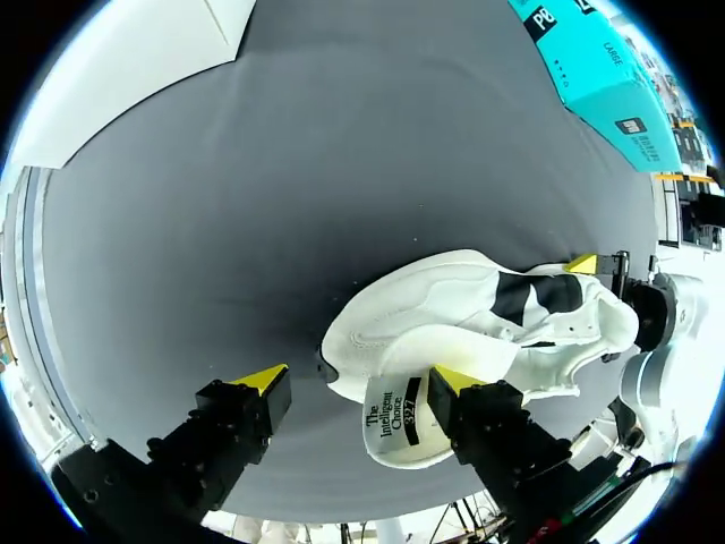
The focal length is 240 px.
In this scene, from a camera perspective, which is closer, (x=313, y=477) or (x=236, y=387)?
(x=236, y=387)

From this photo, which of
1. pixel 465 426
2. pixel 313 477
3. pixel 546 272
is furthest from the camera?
pixel 313 477

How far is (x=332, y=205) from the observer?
0.555 feet

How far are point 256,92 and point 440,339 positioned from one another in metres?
0.227

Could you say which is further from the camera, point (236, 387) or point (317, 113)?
point (317, 113)

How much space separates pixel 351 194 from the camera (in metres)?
0.169

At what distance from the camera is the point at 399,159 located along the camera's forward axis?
0.168 m

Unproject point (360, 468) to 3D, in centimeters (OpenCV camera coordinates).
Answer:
(0.0, 23.4, 22.6)

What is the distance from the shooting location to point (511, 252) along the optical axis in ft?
0.631

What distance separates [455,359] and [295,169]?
0.164 m

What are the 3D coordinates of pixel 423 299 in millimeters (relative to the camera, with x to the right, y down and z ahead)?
(38, 13, 142)

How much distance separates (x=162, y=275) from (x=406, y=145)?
23.8 centimetres

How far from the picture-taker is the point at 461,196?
0.178m

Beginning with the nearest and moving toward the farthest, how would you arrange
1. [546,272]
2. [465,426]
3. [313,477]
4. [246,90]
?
[465,426]
[246,90]
[546,272]
[313,477]

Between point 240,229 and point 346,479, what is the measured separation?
0.314 metres

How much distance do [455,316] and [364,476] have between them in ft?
0.839

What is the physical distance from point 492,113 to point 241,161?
23.1 centimetres

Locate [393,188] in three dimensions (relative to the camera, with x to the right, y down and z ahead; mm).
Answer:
(25, -68, 172)

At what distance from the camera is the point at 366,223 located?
174mm

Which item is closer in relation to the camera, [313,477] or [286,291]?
[286,291]

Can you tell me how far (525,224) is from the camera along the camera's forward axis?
7.45 inches

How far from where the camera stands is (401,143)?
0.165 metres

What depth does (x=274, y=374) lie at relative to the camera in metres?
0.095
